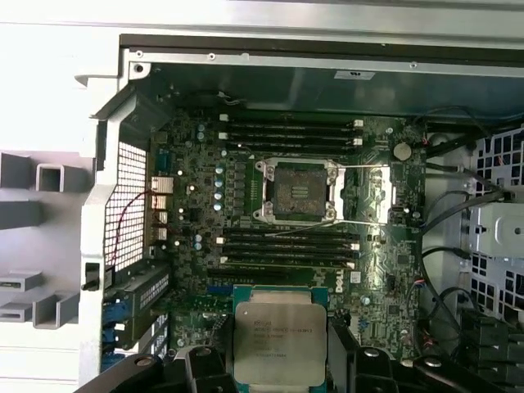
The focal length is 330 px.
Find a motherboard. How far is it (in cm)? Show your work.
Pixel: (275, 198)
Edge pixels: (152, 227), (414, 238)
Size in the image = √((414 − 152)² + (238 − 227)²) = 262 px
Real size ≈ 29.6 cm
Depth = focal length × real size ÷ size in the image = 330 × 29.6 ÷ 262 = 37.3 cm
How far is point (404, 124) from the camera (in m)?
0.369
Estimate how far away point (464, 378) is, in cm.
9.7
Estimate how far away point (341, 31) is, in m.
0.386
